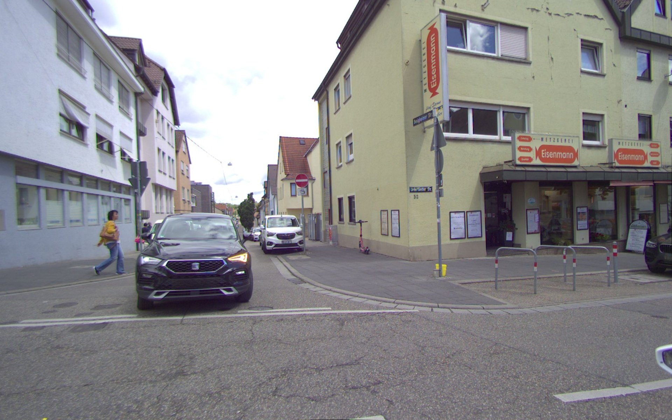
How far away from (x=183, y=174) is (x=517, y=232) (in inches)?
1525

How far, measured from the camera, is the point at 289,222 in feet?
50.6

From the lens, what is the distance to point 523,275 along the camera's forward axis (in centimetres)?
851

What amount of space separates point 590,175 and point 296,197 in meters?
27.4

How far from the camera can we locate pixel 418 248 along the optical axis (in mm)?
10987

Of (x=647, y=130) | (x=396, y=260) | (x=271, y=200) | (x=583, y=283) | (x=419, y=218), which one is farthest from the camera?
(x=271, y=200)

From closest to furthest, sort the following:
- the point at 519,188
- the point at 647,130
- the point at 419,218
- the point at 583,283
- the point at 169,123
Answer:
the point at 583,283
the point at 419,218
the point at 519,188
the point at 647,130
the point at 169,123

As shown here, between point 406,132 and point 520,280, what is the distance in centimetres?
529

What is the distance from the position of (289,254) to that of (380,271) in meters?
5.31

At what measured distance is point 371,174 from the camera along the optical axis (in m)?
13.5

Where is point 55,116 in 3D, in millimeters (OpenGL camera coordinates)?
(-9901, 3234, -12034)

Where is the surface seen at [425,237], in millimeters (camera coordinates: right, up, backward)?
(2797, -763, -11075)

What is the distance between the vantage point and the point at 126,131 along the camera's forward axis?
64.6 ft

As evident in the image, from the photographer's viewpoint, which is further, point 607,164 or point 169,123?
point 169,123

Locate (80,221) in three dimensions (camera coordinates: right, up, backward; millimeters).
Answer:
(-10668, -349, -14249)

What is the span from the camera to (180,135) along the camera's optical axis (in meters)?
40.0

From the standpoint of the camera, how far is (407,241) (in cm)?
1084

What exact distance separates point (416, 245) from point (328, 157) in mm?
10084

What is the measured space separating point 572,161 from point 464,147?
13.8 feet

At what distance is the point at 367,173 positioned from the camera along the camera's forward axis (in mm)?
13945

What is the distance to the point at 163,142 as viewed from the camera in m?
29.4

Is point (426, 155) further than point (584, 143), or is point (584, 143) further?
point (584, 143)
